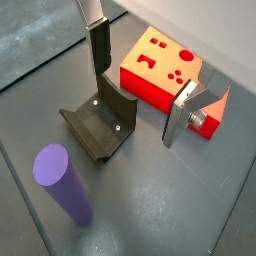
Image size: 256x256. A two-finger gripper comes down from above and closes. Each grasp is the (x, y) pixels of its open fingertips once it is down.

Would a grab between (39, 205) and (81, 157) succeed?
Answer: Yes

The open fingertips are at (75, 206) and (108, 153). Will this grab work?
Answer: No

